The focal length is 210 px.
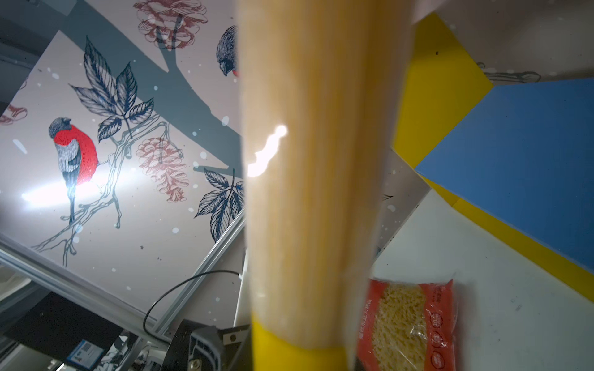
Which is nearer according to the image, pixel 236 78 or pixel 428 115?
pixel 428 115

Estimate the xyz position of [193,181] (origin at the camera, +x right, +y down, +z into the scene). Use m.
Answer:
(-0.275, -0.003, 0.561)

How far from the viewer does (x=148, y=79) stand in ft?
1.678

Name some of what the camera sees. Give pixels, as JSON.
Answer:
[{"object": "close spaghetti pack", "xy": [315, 192]}]

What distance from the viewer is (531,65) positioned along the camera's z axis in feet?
1.420

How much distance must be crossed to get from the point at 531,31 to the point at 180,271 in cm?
94.1

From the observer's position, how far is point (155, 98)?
0.520 metres

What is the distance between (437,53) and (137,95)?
66.5cm

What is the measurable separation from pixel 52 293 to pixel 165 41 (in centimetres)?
74.1

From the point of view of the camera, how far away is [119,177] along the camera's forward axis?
0.536 metres

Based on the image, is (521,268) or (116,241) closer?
(521,268)

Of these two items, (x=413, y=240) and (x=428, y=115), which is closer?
(x=428, y=115)

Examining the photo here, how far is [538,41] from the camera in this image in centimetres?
39.6

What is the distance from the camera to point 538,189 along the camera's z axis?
9.65 inches

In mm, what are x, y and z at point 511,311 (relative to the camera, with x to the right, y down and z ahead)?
(319, 178, 307)

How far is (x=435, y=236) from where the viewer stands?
479 millimetres

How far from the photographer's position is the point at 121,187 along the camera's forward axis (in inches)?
21.26

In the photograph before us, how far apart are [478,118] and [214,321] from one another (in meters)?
0.807
